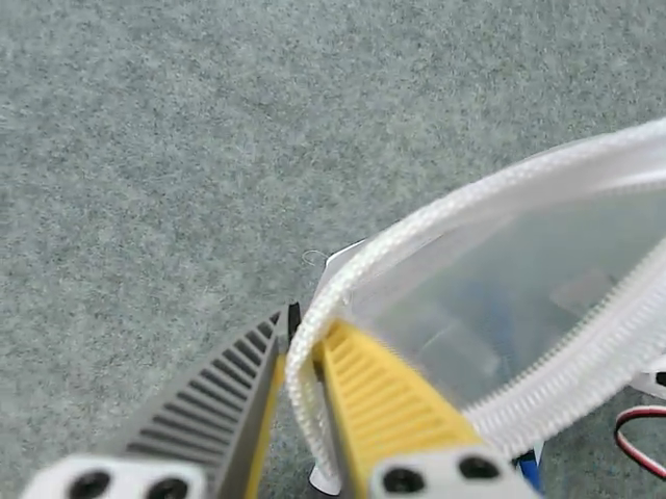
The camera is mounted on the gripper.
Question: In this picture, how far from the camera is the surface at 562,35?
Answer: 12.2 inches

Question: distance from camera to the surface at 325,310?
Answer: 4.6 inches

Question: What's the depth of the surface at 163,71 in this frame?
Answer: 10.9 inches

Question: Any idea how far the surface at 233,34 is from the surface at 325,310?
Answer: 8.8 inches

Question: How far is the surface at 366,235 from where the picture was taken?
Answer: 11.5 inches

Question: Is it the case that the surface at 61,129 lies farther from the camera than the surface at 366,379? Reply YES or NO.
Answer: YES

